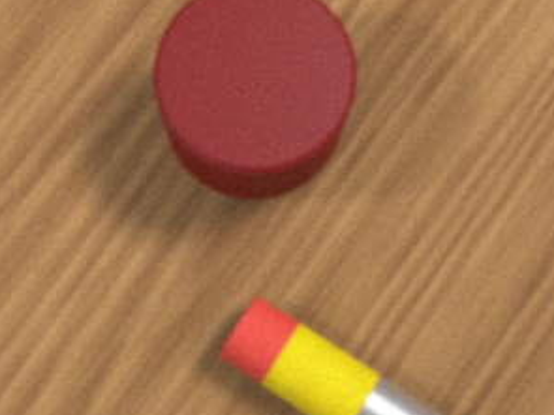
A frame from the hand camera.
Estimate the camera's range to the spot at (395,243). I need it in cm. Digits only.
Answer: 23.7
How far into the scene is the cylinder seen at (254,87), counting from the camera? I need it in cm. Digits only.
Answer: 21.0
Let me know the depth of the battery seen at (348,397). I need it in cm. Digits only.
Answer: 21.8
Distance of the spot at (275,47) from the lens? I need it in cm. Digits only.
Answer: 21.1
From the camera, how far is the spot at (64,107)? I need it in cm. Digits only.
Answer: 24.0
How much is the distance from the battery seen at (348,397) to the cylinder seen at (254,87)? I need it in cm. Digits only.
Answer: 6.1
